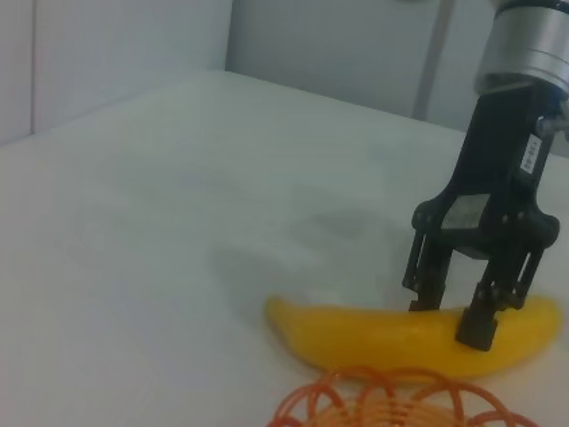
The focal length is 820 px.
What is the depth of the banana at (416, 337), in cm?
48.9
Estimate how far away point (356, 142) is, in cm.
81.2
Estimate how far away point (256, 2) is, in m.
0.955
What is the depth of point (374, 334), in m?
0.443
